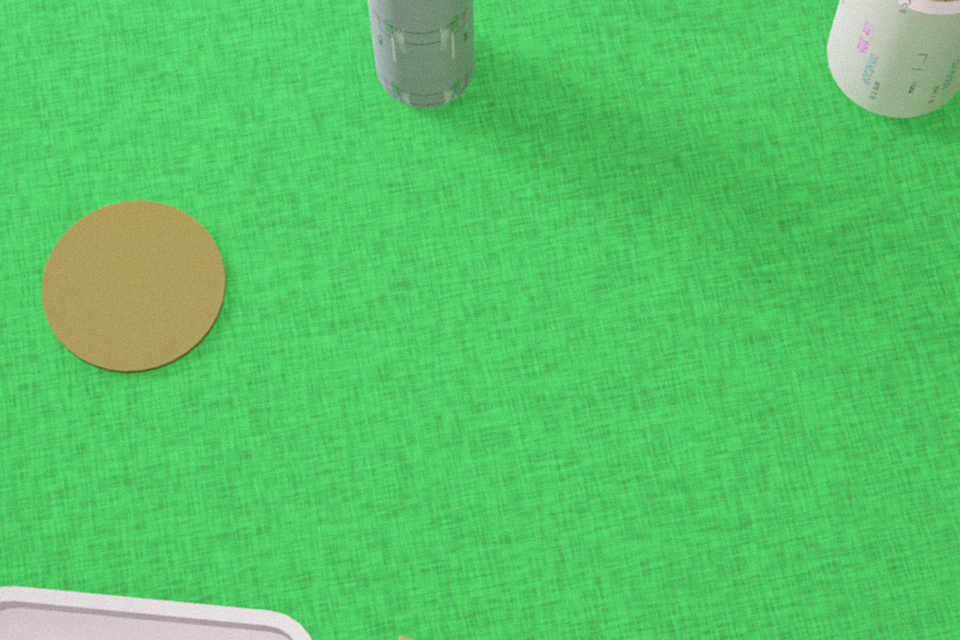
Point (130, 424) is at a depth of 108 centimetres.
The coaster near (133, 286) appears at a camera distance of 110 centimetres.
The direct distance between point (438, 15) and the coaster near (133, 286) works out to 21 centimetres.
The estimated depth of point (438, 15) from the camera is 105 centimetres.
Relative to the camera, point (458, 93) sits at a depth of 114 centimetres.
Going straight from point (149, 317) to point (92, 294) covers 3 centimetres.
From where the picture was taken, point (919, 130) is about 114 centimetres away.
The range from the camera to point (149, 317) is 110 centimetres.
